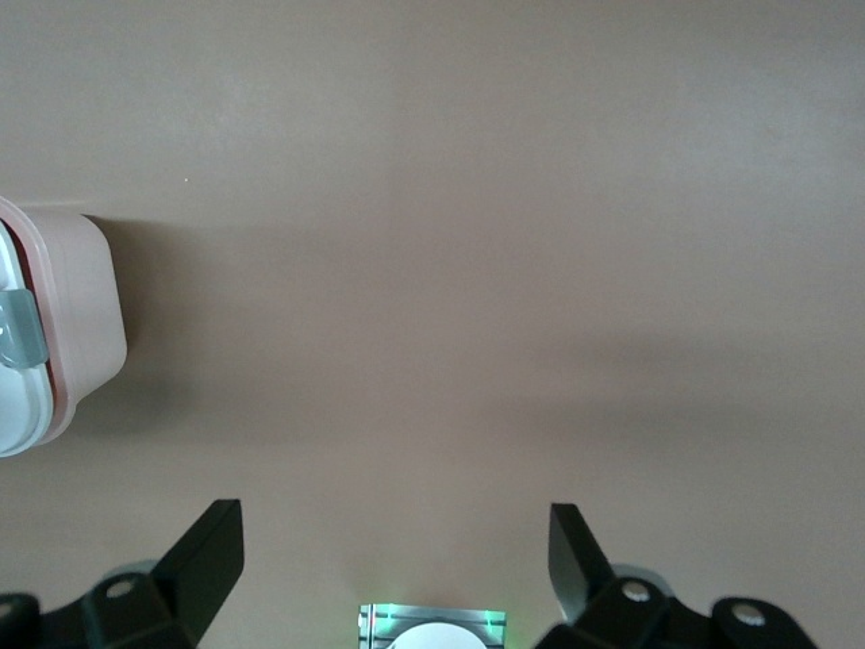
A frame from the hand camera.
how far left-right is the clip relative to the hand
Answer in a sentence. The side-to-side move that centers the gripper on the clip is 12.9 inches left.
how far in front of the tool tip is the clip, along the approach
Answer in a sentence. Depth-wise, along the approach, the clip lies in front of the fingers by 10.7 inches.
How far is the clip displaced vertically from the end effector's aim, in the end effector frame? Answer in a sentence. In the gripper's frame, the clip sits relative to its pointing line, up or down, at 1.0 inches up.
